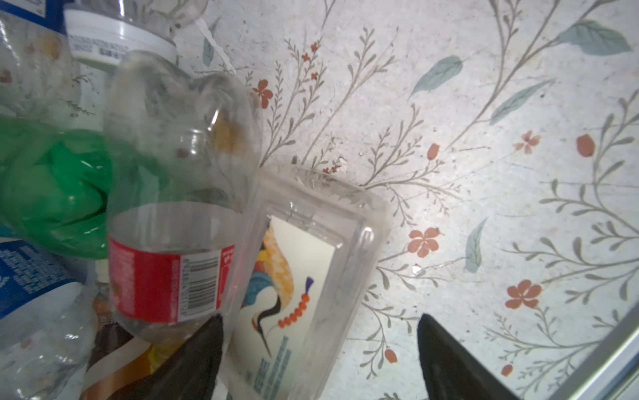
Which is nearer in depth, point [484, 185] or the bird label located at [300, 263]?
the bird label located at [300, 263]
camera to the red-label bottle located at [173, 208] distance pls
3.4 in
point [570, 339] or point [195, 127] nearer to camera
point [195, 127]
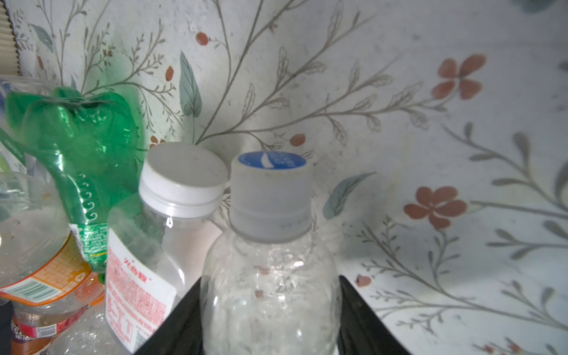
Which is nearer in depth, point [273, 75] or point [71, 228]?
point [273, 75]
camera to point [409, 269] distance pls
3.7 in
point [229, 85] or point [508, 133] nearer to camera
point [508, 133]
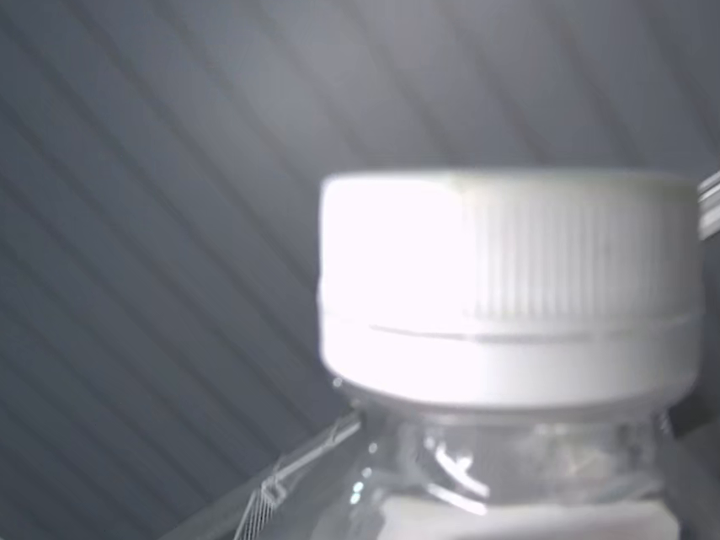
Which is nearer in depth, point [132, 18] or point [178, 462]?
point [132, 18]
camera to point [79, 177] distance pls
22.2 in
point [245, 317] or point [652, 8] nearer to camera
point [652, 8]
